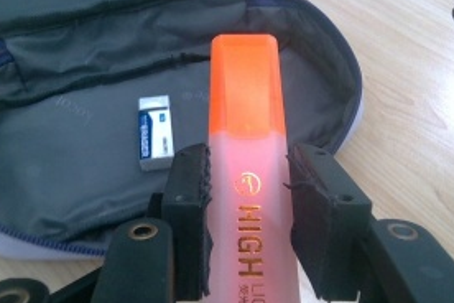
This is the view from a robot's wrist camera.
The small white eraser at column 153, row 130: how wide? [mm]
17 mm

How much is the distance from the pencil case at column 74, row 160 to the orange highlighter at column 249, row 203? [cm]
13.1 cm

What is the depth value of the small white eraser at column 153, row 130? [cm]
19.2 cm

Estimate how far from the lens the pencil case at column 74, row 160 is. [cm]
18.8 cm

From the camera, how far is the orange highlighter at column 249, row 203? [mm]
88 mm

